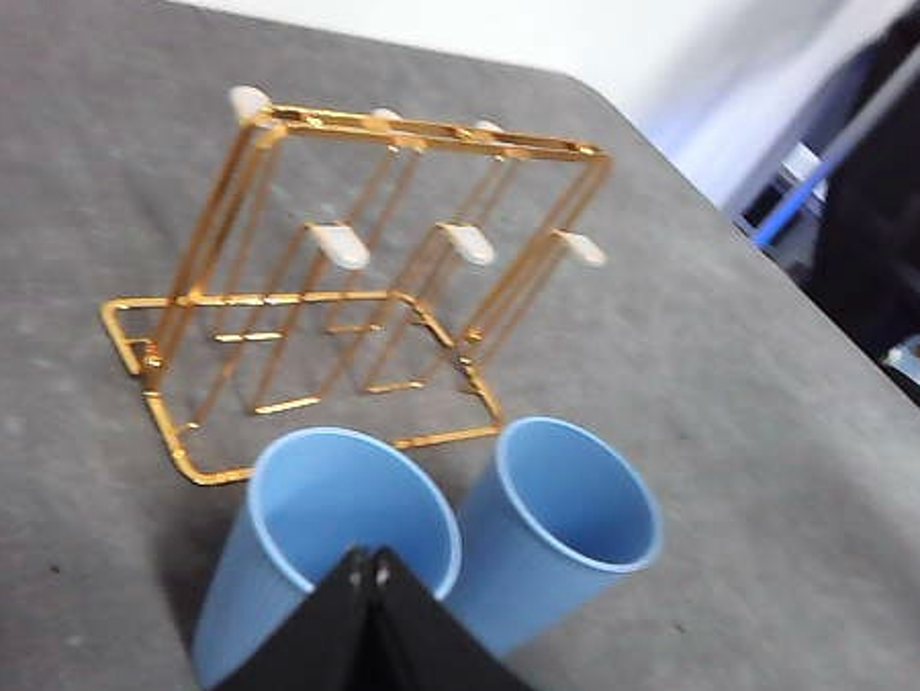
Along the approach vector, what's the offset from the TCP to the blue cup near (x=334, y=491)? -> That'd be 223 millimeters.
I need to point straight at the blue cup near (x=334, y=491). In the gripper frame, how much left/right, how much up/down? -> Move 14 millimeters to the left and 98 millimeters down.
